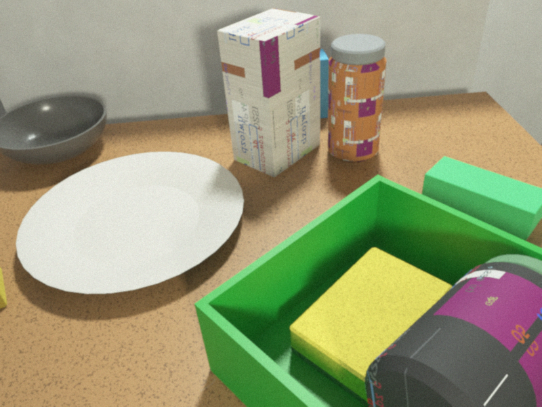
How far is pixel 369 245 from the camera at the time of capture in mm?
450

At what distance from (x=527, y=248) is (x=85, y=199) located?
43.6 centimetres

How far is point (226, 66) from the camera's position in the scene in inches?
20.22

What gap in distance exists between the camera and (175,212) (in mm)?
508

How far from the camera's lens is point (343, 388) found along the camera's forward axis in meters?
0.333

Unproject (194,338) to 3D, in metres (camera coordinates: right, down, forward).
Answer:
(-0.061, 0.108, 0.382)

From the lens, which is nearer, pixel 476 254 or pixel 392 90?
pixel 476 254

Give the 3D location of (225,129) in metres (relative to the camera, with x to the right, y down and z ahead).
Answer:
(-0.062, -0.102, 0.656)

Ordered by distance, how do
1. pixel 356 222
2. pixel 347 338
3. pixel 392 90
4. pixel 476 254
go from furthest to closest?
pixel 392 90
pixel 356 222
pixel 476 254
pixel 347 338

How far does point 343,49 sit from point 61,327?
0.376 meters

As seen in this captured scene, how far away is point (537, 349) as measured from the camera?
0.259 metres

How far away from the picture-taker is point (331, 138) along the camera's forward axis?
564mm

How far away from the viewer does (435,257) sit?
403 mm

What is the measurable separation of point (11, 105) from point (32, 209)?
0.323 m

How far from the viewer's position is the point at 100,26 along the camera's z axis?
67.6cm

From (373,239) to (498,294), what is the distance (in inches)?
6.84

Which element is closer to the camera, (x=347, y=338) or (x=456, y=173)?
(x=347, y=338)

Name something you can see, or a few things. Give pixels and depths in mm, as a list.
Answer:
- jar (356, 96): 513 mm
- block (485, 196): 452 mm
- sponge (362, 318): 347 mm
- box (272, 87): 493 mm
